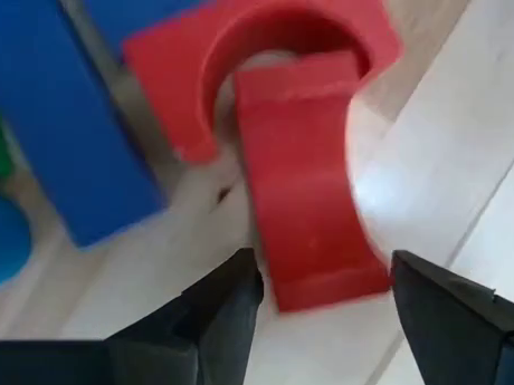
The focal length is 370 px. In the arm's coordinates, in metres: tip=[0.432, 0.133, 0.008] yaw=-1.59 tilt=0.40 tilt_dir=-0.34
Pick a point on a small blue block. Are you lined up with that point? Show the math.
Small blue block: at (36, 73)
Spot straight below the gripper: (329, 266)
Offset right in the image: about -0.077 m
Offset up in the image: about 0.051 m
Image right, in the arm's axes = (cos(yaw), sin(yaw)) = (cos(-1.59), sin(-1.59)) = (-0.019, -1.000)
Image up, in the arm's axes = (-sin(yaw), cos(yaw)) = (1.000, -0.019)
Move = offset right * image right + offset up * image up = -0.077 * (-0.019, -1.000) + 0.051 * (1.000, -0.019) = (0.052, 0.076) m
Target = tip + move = (0.432, 0.133) + (0.052, 0.076) = (0.484, 0.209) m
Length of the move = sqrt(0.052^2 + 0.076^2) = 0.092 m
Lined up (within 0.02 m)? 0.092 >= 0.02, so no
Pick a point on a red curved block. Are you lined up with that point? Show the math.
Red curved block: at (326, 268)
Spot straight below the gripper: (329, 266)
Offset right in the image: about -0.002 m
Offset up in the image: about 0.000 m
Image right, in the arm's axes = (cos(yaw), sin(yaw)) = (cos(-1.59), sin(-1.59)) = (-0.019, -1.000)
Image up, in the arm's axes = (-sin(yaw), cos(yaw)) = (1.000, -0.019)
Move = offset right * image right + offset up * image up = -0.002 * (-0.019, -1.000) + 0.000 * (1.000, -0.019) = (0.000, 0.002) m
Target = tip + move = (0.432, 0.133) + (0.000, 0.002) = (0.432, 0.135) m
Length of the move = sqrt(0.000^2 + 0.002^2) = 0.002 m
Lined up (within 0.02 m)? 0.002 < 0.02, so yes
